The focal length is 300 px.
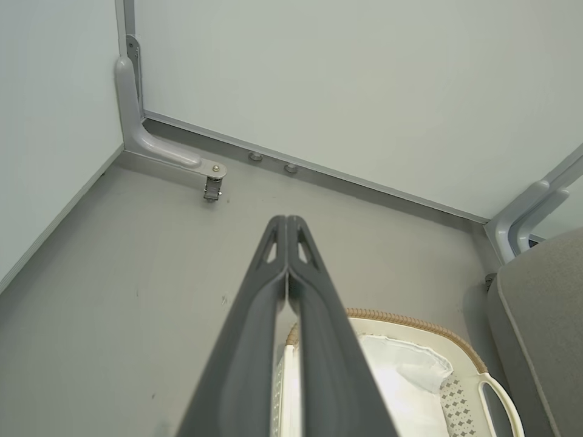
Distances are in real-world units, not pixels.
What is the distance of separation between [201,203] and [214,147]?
7.91 inches

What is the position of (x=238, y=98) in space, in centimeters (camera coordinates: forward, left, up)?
(61.7, 11.1, 25.7)

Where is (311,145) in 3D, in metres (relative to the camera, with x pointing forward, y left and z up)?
(0.688, -0.048, 0.171)

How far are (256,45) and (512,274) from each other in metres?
0.652

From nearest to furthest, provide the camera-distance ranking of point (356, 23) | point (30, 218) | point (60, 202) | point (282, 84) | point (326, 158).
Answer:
point (30, 218) < point (60, 202) < point (356, 23) < point (282, 84) < point (326, 158)

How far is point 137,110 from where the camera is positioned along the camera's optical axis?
0.529 meters

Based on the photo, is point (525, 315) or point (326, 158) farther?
point (326, 158)

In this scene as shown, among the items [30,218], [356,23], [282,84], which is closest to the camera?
[30,218]

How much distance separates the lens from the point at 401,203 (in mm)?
865

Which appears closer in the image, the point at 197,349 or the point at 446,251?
the point at 197,349

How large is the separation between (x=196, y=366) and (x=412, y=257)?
54.2 cm

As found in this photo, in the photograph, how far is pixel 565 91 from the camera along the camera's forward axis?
0.553 m

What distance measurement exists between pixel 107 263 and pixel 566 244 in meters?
0.788

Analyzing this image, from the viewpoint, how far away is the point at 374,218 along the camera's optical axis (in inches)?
31.00

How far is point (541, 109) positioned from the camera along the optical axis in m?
0.582

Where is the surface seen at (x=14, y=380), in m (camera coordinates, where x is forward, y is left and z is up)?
(0.363, 0.367, -0.216)

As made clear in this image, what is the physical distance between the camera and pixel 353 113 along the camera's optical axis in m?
0.621

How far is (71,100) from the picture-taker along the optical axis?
0.377 m

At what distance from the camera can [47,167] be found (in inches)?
14.69

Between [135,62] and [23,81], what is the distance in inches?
12.89

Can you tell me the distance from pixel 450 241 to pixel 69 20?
90.7cm

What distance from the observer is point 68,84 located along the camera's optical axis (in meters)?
0.360

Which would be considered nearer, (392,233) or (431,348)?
(431,348)
